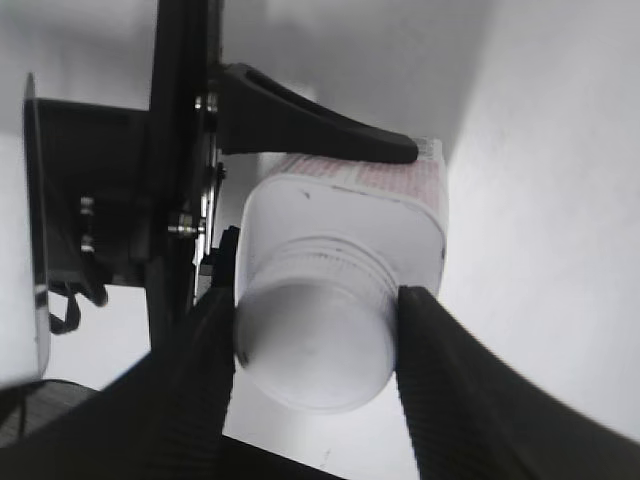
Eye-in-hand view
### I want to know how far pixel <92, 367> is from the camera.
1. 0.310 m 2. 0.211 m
1

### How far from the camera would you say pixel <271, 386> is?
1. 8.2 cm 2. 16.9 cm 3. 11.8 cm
3

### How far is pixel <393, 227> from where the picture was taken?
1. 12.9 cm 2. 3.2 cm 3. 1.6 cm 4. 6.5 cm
1

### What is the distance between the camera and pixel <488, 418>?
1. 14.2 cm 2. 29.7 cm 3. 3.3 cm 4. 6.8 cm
4

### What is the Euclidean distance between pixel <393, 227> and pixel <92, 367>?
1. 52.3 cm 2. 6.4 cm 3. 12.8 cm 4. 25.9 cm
4

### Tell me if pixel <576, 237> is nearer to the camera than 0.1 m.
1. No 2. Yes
1

